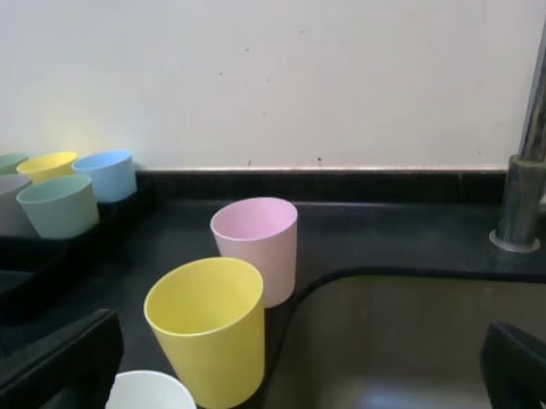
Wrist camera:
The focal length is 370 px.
1. Which object, the tap at x=544, y=113 or the spot at pixel x=129, y=135, has more distance to the camera?
the spot at pixel x=129, y=135
2. Is the spot at pixel x=448, y=327 nearer than 0.2m to the camera or not?
no
3. Is it more than 0.2m from the camera to the spot at pixel x=196, y=65?
yes
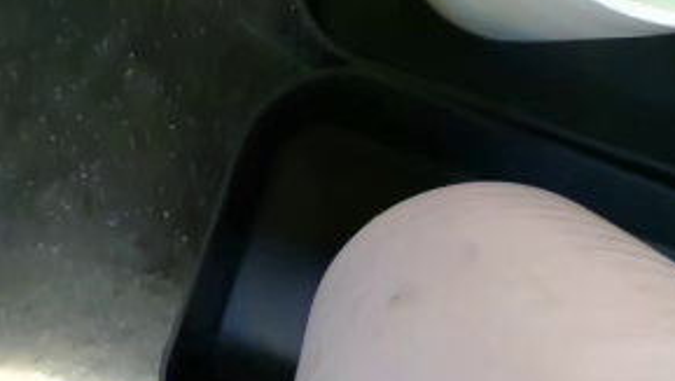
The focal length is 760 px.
4. Is the spot at pixel x=519, y=89 nearer than 0.3m to the camera or not?
yes
5. Is it more than 0.3m from the camera to the spot at pixel x=213, y=227?
no
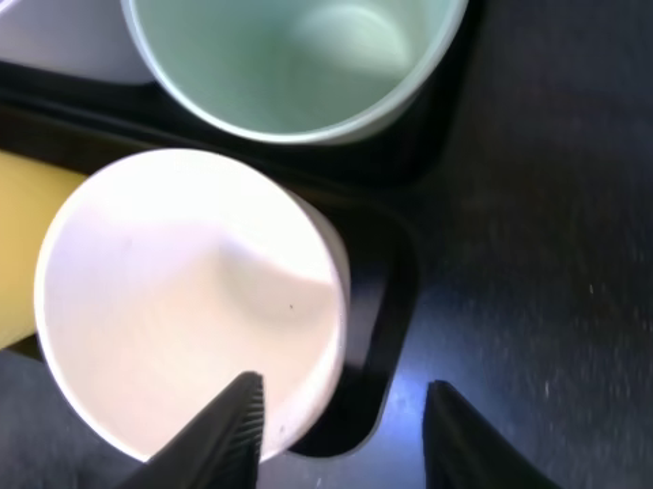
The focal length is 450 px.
6. Is the spot at pixel x=456, y=454 nearer than 0.1m to the camera or not?
yes
7. Is it more than 0.032m from the camera to the spot at pixel x=450, y=454?
yes
